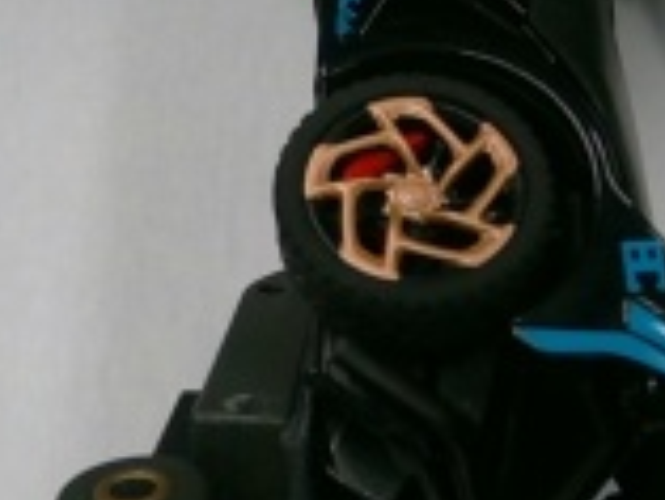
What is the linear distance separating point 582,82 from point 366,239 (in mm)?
24

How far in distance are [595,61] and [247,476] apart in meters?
0.045

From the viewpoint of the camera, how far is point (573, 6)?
0.262ft

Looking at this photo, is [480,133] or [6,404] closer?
[480,133]

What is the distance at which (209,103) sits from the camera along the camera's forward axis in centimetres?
15.8

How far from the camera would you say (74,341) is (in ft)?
0.451

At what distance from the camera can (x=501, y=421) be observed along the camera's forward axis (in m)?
0.073

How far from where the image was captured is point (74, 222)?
147 millimetres

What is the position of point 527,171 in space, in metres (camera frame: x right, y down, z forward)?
(0.014, -0.006, 0.068)

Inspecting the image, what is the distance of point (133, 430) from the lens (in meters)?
0.130

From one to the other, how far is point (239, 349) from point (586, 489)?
31mm

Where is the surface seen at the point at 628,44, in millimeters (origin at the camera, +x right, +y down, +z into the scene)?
(53, -37, 162)

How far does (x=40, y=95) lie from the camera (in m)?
0.160

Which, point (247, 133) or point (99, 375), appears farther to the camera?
point (247, 133)

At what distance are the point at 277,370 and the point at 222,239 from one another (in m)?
0.072

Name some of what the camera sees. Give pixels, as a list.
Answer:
- copper-spoked wheel (412, 209)

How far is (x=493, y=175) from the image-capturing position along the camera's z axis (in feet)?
0.226
